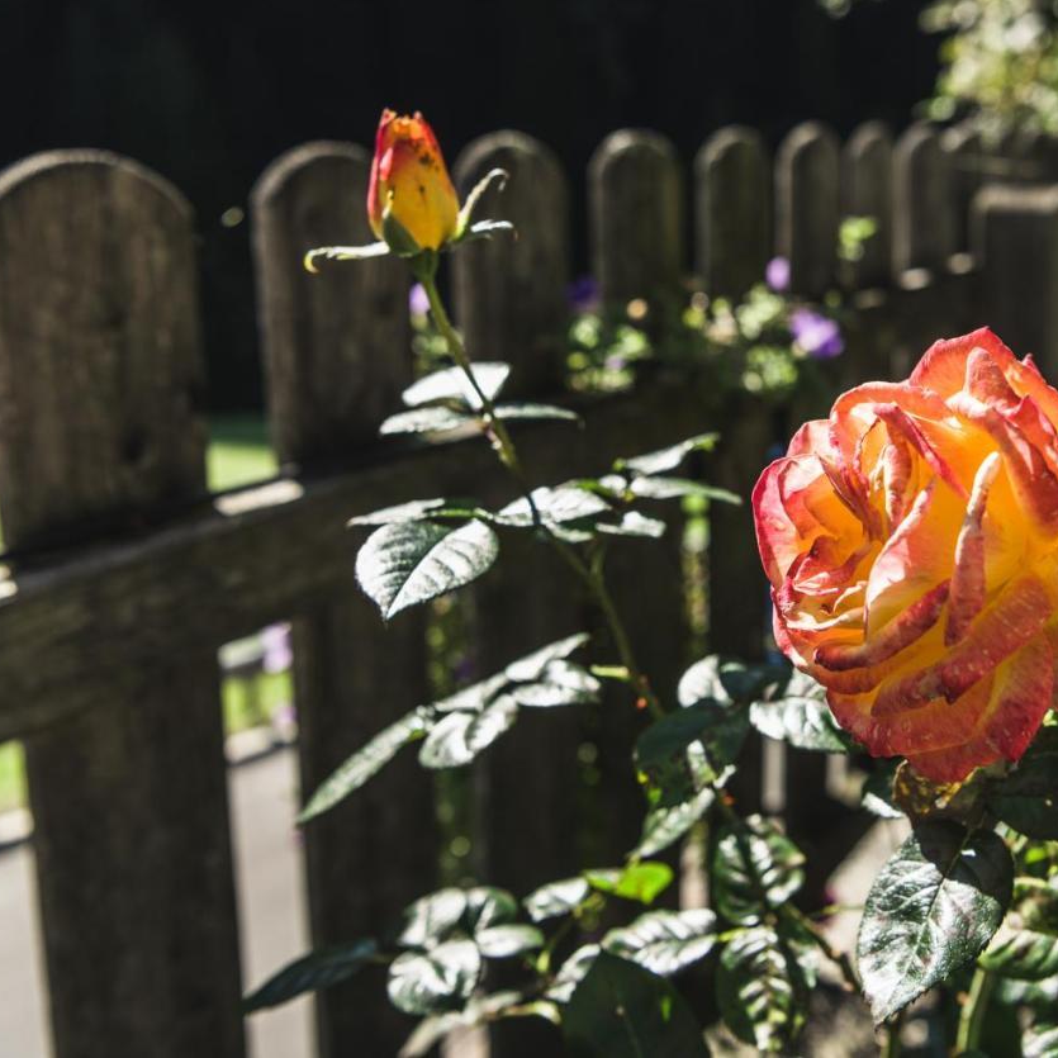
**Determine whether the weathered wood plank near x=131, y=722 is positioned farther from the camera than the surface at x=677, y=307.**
nope

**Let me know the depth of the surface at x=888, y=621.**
Around 444mm.

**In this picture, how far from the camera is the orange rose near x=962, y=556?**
434mm.

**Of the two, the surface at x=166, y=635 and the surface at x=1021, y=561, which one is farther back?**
The surface at x=166, y=635 is the more distant one.

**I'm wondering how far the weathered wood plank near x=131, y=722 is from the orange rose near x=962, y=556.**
I'd say 429mm.

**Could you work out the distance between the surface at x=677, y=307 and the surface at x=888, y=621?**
~591mm

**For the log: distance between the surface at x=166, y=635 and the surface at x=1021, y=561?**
Around 407mm.

